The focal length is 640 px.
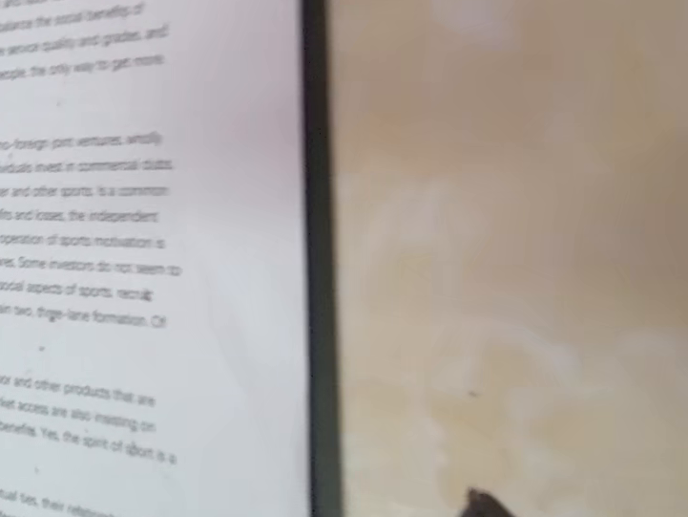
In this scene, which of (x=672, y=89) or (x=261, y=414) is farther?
(x=261, y=414)

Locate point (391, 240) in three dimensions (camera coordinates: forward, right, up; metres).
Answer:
(0.152, 0.009, 0.005)

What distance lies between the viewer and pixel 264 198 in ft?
0.51

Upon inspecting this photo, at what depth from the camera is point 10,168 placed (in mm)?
166

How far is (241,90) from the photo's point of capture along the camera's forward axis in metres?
0.15

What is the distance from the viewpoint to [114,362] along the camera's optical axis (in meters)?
0.17

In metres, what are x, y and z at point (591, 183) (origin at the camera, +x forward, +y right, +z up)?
(0.145, 0.047, 0.015)

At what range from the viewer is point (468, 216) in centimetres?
14.9

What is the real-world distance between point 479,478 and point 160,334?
3.07 inches

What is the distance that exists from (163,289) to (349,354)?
0.05m

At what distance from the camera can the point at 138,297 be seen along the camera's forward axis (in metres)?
0.16

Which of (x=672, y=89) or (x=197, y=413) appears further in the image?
(x=197, y=413)

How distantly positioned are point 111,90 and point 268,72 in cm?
4.4

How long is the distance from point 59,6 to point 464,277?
12.2 cm

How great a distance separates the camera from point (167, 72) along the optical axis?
15.4 centimetres

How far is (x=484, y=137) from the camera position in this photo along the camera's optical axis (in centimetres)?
14.7

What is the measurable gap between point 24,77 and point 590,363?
0.15 meters

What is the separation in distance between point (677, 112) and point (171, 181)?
4.22 inches

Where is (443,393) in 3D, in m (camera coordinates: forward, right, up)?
(0.155, 0.019, -0.026)

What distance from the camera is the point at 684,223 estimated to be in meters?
0.14
